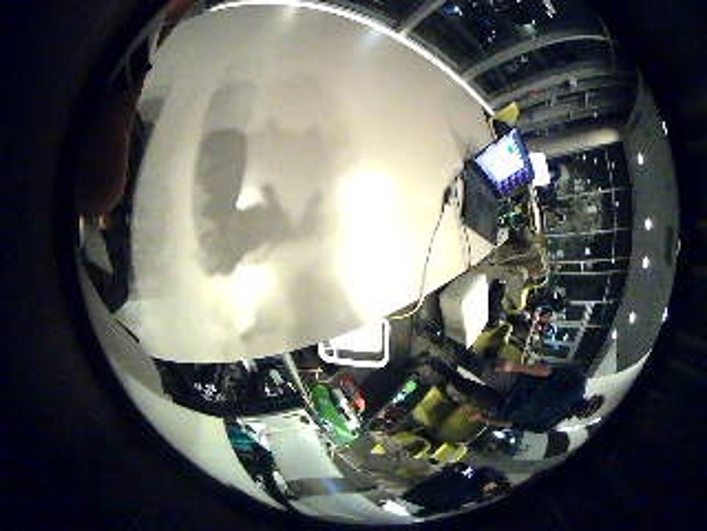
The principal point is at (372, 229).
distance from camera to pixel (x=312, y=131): 276 mm
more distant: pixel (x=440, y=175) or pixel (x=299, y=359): pixel (x=299, y=359)
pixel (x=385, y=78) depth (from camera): 392 mm
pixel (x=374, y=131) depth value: 355 mm
